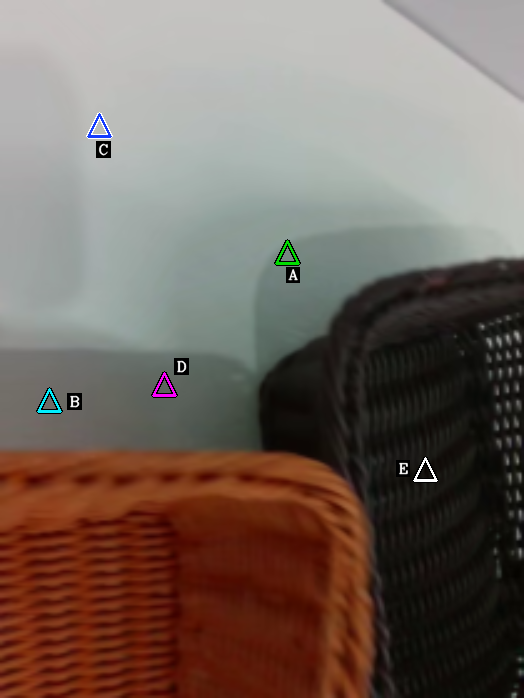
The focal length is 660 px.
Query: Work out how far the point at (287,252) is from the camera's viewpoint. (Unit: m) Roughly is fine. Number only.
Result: 0.42
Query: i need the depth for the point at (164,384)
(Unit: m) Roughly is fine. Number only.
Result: 0.37
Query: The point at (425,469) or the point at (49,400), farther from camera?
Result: point at (425,469)
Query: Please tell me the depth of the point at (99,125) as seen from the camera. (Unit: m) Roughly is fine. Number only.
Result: 0.36
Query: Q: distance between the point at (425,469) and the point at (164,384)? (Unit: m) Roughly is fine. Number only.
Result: 0.19
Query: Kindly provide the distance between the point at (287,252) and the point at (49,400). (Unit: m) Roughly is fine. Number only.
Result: 0.17
